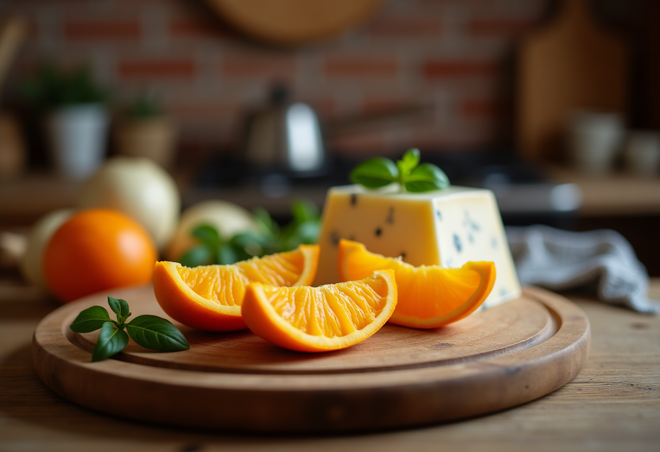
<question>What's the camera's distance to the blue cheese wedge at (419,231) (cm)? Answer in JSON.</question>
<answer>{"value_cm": 59}</answer>
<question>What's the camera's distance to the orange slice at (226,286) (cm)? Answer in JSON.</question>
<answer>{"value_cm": 55}</answer>
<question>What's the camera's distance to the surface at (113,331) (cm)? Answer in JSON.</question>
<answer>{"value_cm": 51}</answer>
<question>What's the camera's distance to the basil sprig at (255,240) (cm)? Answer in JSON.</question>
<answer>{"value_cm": 65}</answer>
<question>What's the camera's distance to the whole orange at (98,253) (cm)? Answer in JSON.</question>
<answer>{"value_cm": 63}</answer>
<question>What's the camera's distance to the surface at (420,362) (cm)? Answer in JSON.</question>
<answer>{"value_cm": 50}</answer>
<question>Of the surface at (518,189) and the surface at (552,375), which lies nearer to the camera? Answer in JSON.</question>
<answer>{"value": "surface at (552,375)"}</answer>
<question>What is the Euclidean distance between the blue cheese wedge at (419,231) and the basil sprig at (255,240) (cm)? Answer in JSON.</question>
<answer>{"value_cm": 12}</answer>
